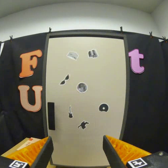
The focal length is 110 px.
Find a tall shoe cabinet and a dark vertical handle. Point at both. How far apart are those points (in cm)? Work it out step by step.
Tall shoe cabinet: at (86, 101), depth ≈ 42.3 cm
Dark vertical handle: at (51, 115), depth ≈ 43.0 cm
Gap across the image ≈ 15.9 cm
Depth gap = 43.0 − 42.3 = 0.7 cm
Straight-line distance = √(gap across the image² + depth gap²) = √(15.9² + 0.7²) = 15.9 cm
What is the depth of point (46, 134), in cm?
45.0
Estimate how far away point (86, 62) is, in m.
0.41
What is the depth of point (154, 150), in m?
0.79
